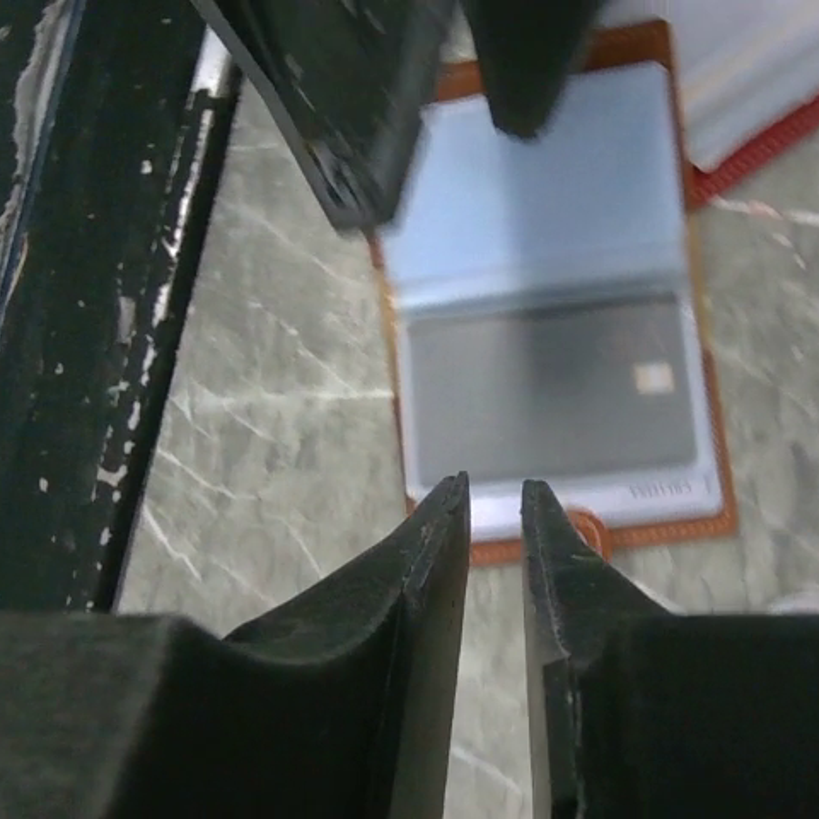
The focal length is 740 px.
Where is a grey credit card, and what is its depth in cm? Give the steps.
Position in the image: (550, 393)
Endpoints: (403, 407), (688, 379)
Span in the image = √((688 − 403)² + (407 − 379)²) = 286 px
Real span ≈ 8.9 cm
Distance = focal length × real span ÷ span in the image = 740 × 8.9 ÷ 286 = 23.0 cm
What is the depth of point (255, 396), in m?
0.254
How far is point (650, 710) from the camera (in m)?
0.031
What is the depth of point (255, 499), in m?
0.251
